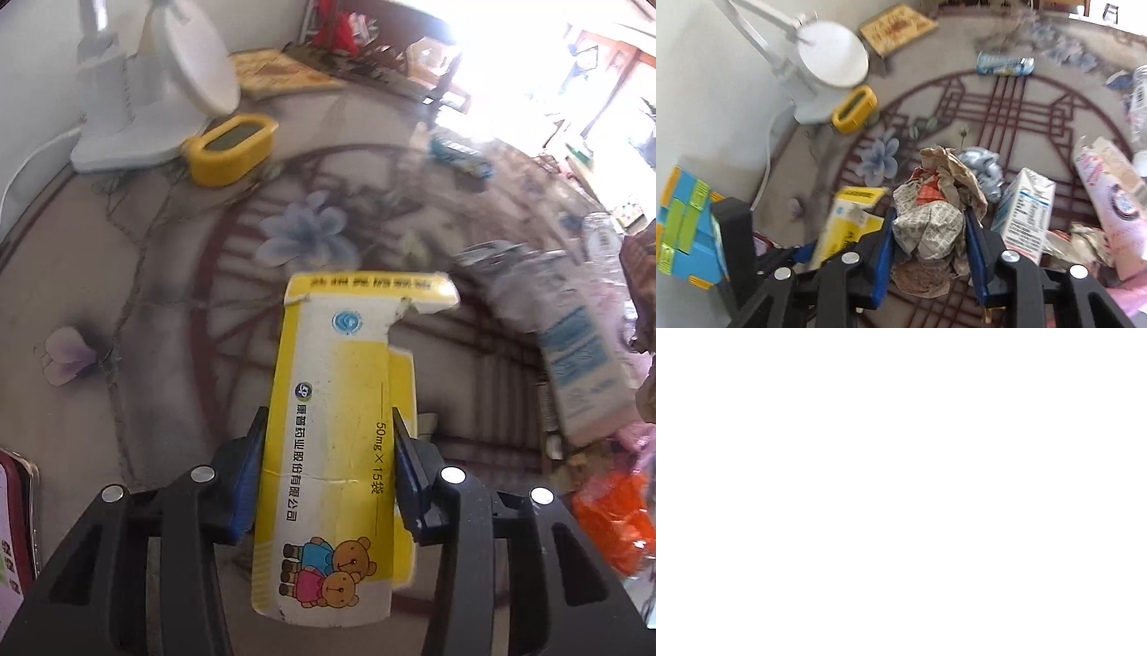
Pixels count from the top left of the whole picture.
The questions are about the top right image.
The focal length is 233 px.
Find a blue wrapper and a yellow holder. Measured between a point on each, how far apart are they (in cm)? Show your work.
Blue wrapper: pixel (1003, 63), depth ≈ 33.5 cm
Yellow holder: pixel (853, 109), depth ≈ 36.8 cm
Offset across the image ≈ 25.4 cm
Depth offset = 36.8 - 33.5 = 3.3 cm
Straight-line distance = sqrt(offset across the image^2 + depth offset^2) = sqrt(25.4^2 + 3.3^2) = 25.6 cm
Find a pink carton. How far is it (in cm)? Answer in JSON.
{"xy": [1120, 205], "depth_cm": 16.6}
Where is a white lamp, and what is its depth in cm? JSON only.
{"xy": [831, 65], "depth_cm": 37.8}
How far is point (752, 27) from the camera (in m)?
0.290
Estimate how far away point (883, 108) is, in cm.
38.5
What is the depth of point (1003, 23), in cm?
42.5
